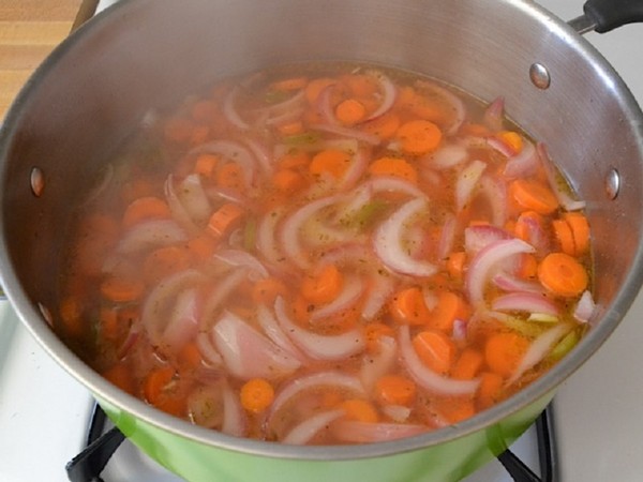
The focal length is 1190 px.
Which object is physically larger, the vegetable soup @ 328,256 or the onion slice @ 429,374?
the vegetable soup
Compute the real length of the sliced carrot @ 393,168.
2.6 cm
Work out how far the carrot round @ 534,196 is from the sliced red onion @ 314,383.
16.8 cm
